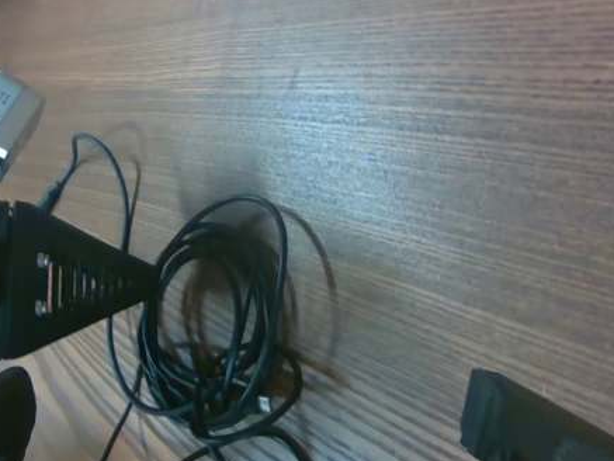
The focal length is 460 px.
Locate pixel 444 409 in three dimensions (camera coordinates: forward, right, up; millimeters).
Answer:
(184, 53, -69)

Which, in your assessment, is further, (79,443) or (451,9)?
(79,443)

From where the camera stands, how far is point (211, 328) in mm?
259

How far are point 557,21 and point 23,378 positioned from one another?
207mm

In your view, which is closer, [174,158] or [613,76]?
[613,76]

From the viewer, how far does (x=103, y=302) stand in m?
0.208

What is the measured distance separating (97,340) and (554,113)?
0.313 m

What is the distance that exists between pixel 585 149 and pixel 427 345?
0.299 ft

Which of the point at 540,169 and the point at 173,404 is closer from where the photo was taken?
the point at 540,169

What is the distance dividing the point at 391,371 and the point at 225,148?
0.517 ft

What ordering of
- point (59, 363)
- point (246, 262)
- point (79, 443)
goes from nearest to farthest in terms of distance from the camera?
1. point (246, 262)
2. point (79, 443)
3. point (59, 363)

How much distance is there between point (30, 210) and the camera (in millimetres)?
184

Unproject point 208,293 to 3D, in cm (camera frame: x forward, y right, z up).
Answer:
(26.4, -5.8, -3.7)

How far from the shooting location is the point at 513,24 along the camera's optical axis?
0.188 metres

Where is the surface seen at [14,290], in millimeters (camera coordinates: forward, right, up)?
(174, -120, -25)

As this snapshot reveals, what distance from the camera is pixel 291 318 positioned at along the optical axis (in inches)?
9.01

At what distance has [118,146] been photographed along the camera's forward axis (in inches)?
13.44

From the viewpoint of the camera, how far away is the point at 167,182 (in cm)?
30.0

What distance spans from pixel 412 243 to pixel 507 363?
2.24 inches

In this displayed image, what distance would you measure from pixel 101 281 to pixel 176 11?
0.217m

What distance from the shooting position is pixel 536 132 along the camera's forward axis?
0.586ft

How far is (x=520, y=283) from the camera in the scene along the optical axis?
0.574 ft

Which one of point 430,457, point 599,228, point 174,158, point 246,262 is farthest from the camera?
point 174,158
